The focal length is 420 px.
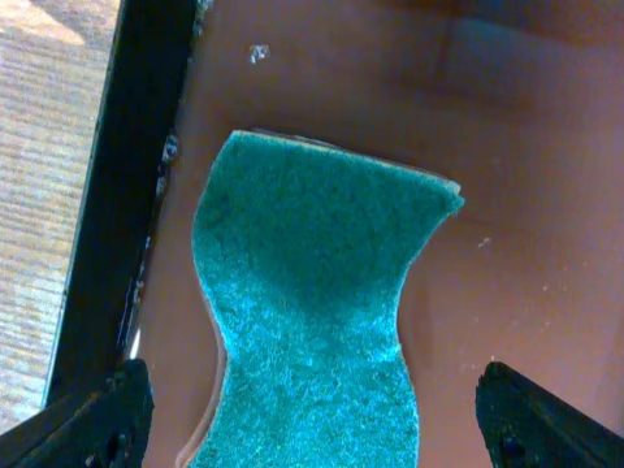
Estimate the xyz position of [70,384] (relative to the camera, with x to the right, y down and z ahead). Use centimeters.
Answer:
(-6.9, 4.3, 12.1)

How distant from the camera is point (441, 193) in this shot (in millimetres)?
135

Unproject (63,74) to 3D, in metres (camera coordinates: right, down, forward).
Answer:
(-0.086, -0.055, 0.146)

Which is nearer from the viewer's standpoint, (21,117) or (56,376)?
(56,376)

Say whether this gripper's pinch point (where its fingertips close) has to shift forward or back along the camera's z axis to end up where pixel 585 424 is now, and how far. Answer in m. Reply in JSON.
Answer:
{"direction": "back", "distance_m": 0.030}

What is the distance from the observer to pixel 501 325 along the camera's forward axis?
0.463 ft

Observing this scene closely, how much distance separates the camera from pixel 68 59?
5.72 inches

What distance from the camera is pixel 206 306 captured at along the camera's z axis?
14.3 centimetres

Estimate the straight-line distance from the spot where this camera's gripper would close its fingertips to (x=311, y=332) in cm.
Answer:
4.4

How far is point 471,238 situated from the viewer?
139 millimetres

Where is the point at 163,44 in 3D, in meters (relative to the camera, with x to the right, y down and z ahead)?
(-0.042, -0.054, 0.120)

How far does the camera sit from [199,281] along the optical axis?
0.465ft

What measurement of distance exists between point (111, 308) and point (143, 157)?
0.05m

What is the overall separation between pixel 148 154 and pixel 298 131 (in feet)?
0.15

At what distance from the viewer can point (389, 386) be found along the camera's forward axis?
140 millimetres

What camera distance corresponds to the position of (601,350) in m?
0.14

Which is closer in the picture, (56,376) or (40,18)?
(56,376)

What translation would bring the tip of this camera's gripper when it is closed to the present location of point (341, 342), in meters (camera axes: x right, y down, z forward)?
(0.010, 0.002, 0.044)

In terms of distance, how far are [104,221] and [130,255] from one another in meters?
0.02

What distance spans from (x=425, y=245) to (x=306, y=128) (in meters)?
0.06

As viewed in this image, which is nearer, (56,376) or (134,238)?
(56,376)

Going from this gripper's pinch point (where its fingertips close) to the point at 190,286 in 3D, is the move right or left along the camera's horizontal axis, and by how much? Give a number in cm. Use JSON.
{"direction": "left", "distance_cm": 4.1}

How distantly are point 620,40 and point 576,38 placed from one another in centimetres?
1.3

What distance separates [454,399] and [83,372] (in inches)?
4.71

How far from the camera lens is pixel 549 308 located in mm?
139
